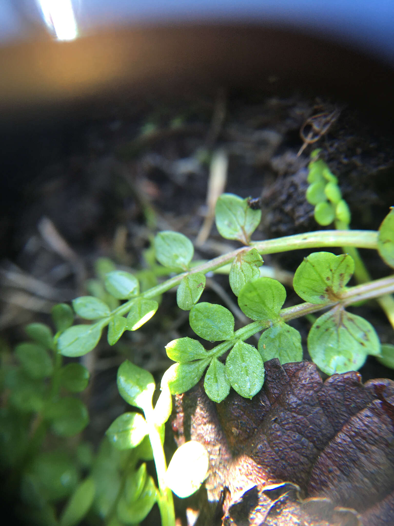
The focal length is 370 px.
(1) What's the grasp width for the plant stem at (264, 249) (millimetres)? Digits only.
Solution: 1
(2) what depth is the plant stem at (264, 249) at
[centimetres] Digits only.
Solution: 3.9
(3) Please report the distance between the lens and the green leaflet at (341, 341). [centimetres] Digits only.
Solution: 3.4
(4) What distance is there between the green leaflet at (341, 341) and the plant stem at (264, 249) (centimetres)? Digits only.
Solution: 1.2
